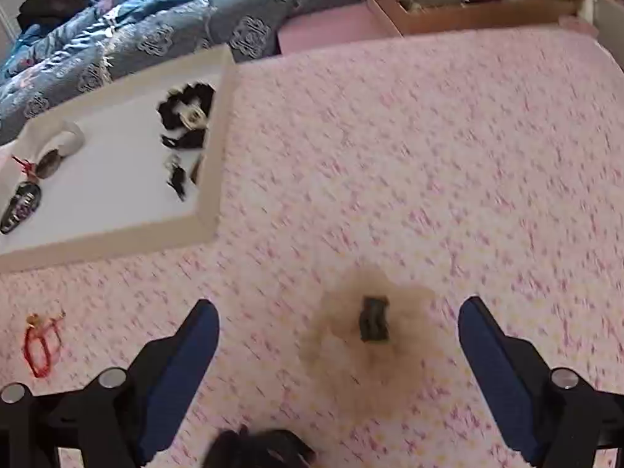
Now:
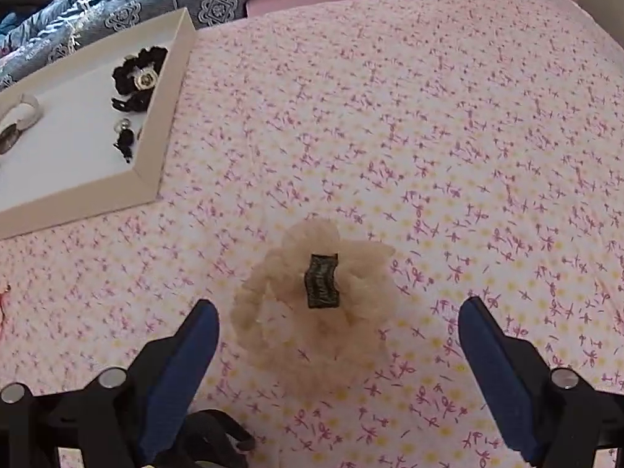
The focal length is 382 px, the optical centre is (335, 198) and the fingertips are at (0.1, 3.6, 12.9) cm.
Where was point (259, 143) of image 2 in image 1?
[309, 189]
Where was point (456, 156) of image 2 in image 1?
[486, 205]
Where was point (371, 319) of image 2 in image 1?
[413, 351]
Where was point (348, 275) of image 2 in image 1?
[395, 314]
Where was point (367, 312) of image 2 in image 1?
[410, 344]
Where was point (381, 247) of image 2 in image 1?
[422, 289]
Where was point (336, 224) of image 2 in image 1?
[383, 268]
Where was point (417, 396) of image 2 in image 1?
[451, 414]
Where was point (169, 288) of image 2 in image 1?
[231, 322]
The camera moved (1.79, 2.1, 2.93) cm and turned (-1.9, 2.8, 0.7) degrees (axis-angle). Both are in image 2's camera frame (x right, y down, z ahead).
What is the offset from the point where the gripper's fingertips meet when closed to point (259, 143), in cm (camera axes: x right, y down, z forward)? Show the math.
In image 1: (309, 189)
Lens distortion: small
Corrected for the turn = (309, 189) rotated by (1.9, -2.8, -0.7) degrees = (290, 177)
Disparity in y = 177 - 143 = 34 px
Pixels from centre = 177 - 198 = -21 px
Depth = (focal length × move down - pixels from centre × move ahead) / disparity = (382 × 2.1 - (-21) × 2.93) / 34 = (802.2 - (-61.53)) / 34 = 863.73 / 34 = 25.4 cm
Right of the camera ≈ -5.2 cm
Down from the camera ≈ -3.7 cm
Offset = (right, down, depth) - fingertips = (-5.2, -3.7, 25.4) - (0.1, 3.6, 12.9) = (-5.3, -7.3, 12.5) cm
Would the fingertips close on that exact spot? no
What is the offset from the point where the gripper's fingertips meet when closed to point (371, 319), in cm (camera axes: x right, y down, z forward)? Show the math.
In image 1: (413, 351)
Lens distortion: too large to triangulate
Depth by eye ≈ 14.8 cm
Right of the camera ≈ 1.4 cm
Down from the camera ≈ 4.9 cm
Offset = (right, down, depth) - fingertips = (1.4, 4.9, 14.8) - (0.1, 3.6, 12.9) = (1.3, 1.3, 1.9) cm
Would the fingertips close on that exact spot? maybe
